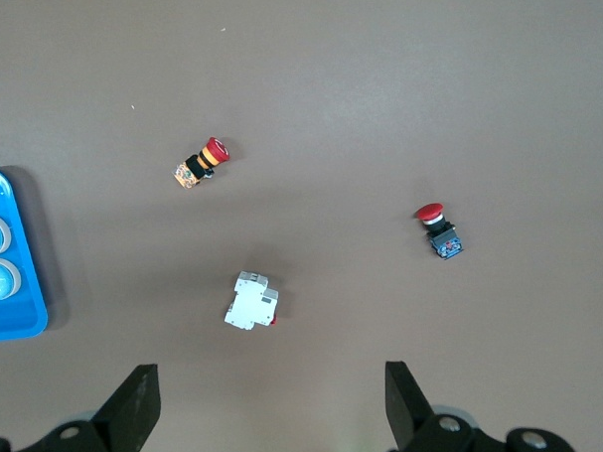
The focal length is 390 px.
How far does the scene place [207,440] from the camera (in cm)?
65.8

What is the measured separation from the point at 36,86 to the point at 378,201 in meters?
0.52

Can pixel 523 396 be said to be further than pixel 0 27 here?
Yes

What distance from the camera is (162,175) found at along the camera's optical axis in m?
0.56

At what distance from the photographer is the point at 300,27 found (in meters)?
0.52

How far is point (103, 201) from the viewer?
0.57 m

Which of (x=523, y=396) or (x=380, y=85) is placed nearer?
(x=380, y=85)

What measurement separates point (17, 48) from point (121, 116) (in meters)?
0.16

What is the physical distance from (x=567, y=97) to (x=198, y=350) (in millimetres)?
665

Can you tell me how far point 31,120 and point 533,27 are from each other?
71.0 centimetres

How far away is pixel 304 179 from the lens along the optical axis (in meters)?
0.56

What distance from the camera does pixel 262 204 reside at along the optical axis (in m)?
0.57

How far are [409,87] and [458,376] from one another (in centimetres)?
46.3

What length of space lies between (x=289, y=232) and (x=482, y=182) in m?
0.29

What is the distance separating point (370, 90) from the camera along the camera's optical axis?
1.754 feet

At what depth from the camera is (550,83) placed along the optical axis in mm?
531

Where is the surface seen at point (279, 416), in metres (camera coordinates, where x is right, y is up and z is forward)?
(-0.037, -0.324, 0.647)

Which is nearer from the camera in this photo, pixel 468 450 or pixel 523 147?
pixel 468 450

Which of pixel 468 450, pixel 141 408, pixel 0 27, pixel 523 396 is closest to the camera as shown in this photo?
pixel 468 450

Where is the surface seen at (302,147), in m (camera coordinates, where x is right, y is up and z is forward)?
(0.001, 0.112, 0.552)

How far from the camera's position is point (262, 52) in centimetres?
52.5

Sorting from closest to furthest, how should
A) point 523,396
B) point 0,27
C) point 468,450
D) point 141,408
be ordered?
point 468,450 → point 141,408 → point 0,27 → point 523,396

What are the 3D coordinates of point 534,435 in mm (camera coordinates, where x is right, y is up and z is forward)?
(59, -53, 96)
